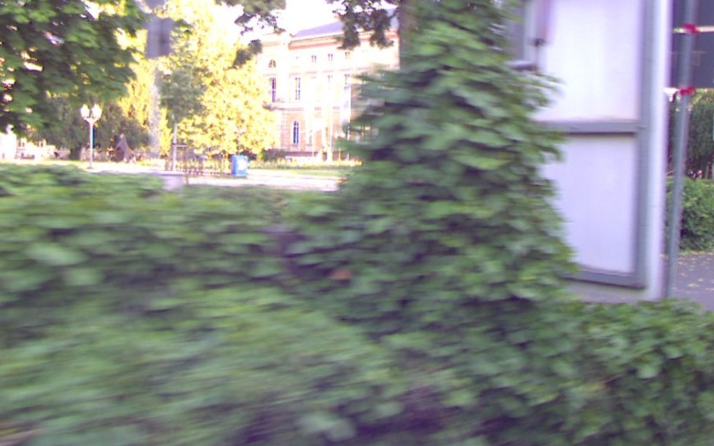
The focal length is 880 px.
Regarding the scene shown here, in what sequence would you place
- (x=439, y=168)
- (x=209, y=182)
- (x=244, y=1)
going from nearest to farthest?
(x=439, y=168)
(x=209, y=182)
(x=244, y=1)

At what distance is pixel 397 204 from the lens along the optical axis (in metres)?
3.61

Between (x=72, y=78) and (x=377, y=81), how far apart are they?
43.2ft

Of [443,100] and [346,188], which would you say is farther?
[346,188]

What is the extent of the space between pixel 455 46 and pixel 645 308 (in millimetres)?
6106

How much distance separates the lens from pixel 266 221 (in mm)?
3686

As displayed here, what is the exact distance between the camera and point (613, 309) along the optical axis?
28.7 feet

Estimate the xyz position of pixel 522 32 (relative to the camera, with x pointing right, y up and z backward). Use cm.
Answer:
(67, 76, -368)

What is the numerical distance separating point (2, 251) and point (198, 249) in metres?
0.85

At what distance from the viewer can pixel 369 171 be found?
147 inches

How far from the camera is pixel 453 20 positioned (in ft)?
12.2

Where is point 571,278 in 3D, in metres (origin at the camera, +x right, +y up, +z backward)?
(1.20, -0.29, -5.18)

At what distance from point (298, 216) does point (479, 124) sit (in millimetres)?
943

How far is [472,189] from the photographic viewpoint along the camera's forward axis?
12.1ft

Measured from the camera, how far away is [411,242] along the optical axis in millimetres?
3593

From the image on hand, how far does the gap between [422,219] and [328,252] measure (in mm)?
465

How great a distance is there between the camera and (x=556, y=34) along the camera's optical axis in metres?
4.37

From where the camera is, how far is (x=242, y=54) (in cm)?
1676

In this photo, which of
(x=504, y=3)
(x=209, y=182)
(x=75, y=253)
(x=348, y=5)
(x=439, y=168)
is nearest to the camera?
(x=75, y=253)

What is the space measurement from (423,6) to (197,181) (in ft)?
15.7

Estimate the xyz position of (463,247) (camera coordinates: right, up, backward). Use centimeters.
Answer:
(41, -9, -350)

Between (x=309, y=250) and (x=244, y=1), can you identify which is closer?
(x=309, y=250)

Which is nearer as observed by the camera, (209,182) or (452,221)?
(452,221)
